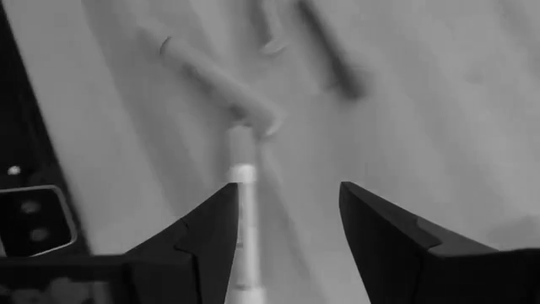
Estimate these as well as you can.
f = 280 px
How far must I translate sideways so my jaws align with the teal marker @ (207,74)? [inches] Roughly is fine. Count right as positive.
-2

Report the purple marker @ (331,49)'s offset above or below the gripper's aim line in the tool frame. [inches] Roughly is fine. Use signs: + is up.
+2

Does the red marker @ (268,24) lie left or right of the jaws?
left

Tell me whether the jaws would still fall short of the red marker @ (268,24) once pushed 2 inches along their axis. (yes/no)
Yes

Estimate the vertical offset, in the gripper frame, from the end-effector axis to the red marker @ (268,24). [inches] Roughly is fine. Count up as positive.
+3

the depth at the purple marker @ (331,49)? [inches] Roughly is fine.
7

